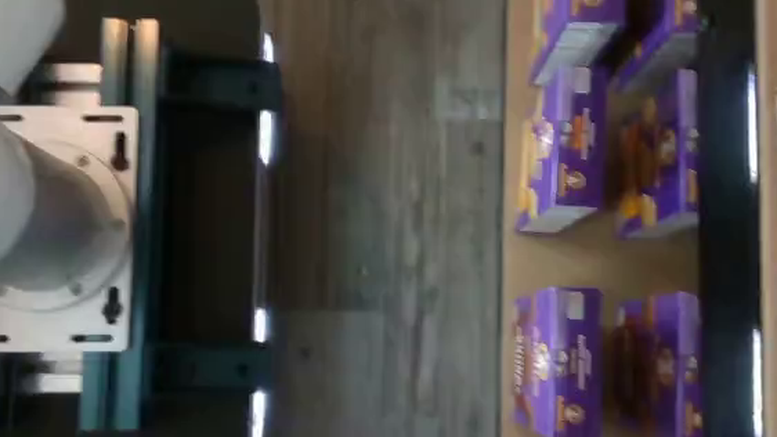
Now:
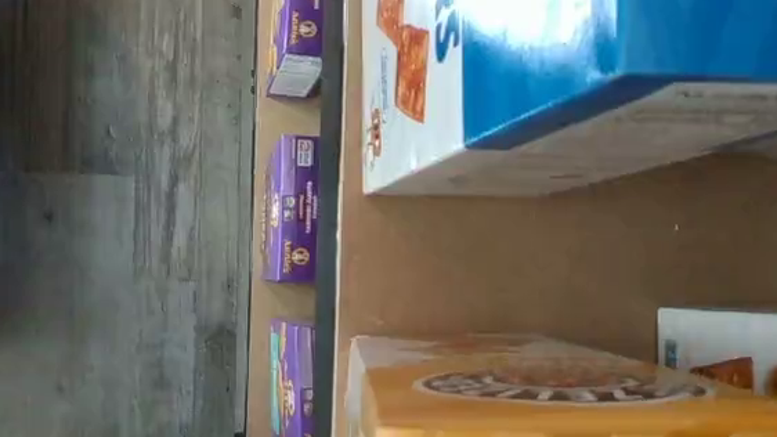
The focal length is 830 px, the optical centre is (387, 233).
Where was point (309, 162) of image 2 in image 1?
[580, 315]
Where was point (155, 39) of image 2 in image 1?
[403, 181]
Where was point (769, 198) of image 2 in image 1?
out of view
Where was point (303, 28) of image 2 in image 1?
[571, 179]
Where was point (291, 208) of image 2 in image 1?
[563, 362]
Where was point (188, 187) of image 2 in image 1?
[434, 321]
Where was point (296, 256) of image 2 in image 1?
[569, 413]
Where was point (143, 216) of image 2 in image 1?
[391, 351]
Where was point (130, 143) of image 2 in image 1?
[379, 279]
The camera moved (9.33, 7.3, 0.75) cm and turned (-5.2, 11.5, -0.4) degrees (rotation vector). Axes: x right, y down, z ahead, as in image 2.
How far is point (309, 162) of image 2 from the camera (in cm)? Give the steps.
In image 1: (580, 315)
Lens distortion: small
Without the rotation = (580, 315) rotated by (5.2, -11.5, 0.4) degrees = (409, 239)
Disparity in x = 409 - 309 = 100 px
Pixels from centre = 409 - 387 = 22 px
Depth = (focal length * move right - pixels from centre * move ahead) / disparity = (830 * 9.33 - 22 * 0.75) / 100 = (7743.9 - 16.5) / 100 = 7727.4 / 100 = 77.3 cm
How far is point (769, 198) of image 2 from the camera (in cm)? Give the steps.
In image 1: out of view, so can't triangulate
Estimated depth ≈ 37.1 cm
